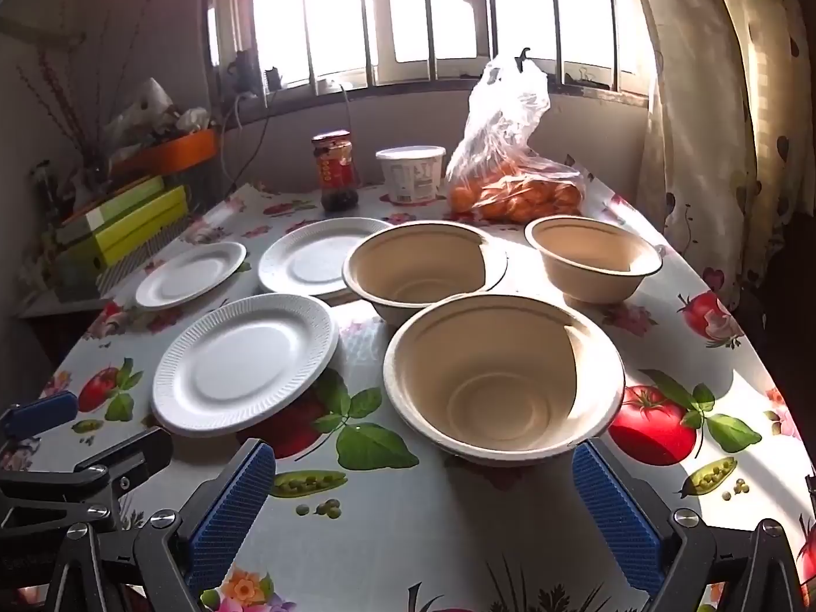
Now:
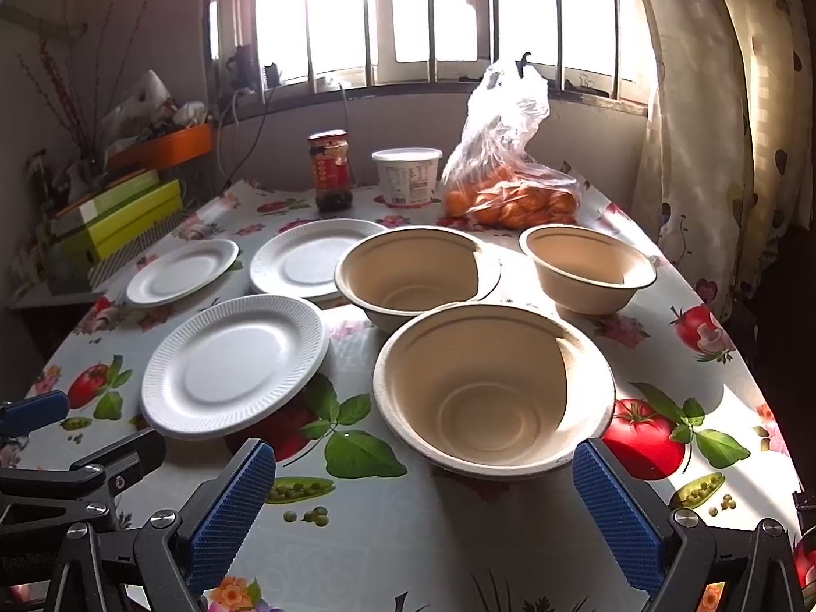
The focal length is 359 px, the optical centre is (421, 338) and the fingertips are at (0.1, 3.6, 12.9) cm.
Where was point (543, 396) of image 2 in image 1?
[554, 384]
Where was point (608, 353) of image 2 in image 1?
[617, 340]
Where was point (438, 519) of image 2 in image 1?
[451, 507]
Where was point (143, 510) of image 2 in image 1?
[149, 509]
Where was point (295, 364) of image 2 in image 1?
[305, 359]
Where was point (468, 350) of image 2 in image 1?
[477, 341]
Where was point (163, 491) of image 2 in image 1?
[176, 488]
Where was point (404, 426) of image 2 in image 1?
[415, 416]
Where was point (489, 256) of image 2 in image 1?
[496, 249]
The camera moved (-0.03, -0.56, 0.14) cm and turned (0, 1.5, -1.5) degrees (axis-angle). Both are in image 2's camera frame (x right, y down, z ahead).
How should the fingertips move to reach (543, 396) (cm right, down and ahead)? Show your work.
Match in image 1: (554, 384)
Lens distortion: small
With the camera's turn undone = (554, 384) rotated by (0, -1.5, 1.5) degrees = (542, 387)
Disparity in y = 387 − 396 = -9 px, too small to triangulate
Depth by eye ≈ 22.1 cm
Right of the camera ≈ 7.9 cm
Down from the camera ≈ 3.8 cm
From the fingertips = (right, down, depth) − fingertips = (7.9, 3.8, 22.1) − (0.1, 3.6, 12.9) = (7.8, 0.2, 9.2) cm
Between the fingers? no
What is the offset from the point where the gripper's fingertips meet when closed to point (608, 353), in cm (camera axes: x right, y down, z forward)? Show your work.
Match in image 1: (617, 340)
Lens distortion: too large to triangulate
Depth by eye ≈ 26.4 cm
Right of the camera ≈ 15.3 cm
Down from the camera ≈ 1.2 cm
From the fingertips = (right, down, depth) − fingertips = (15.3, 1.2, 26.4) − (0.1, 3.6, 12.9) = (15.2, -2.4, 13.5) cm
Between the fingers? no
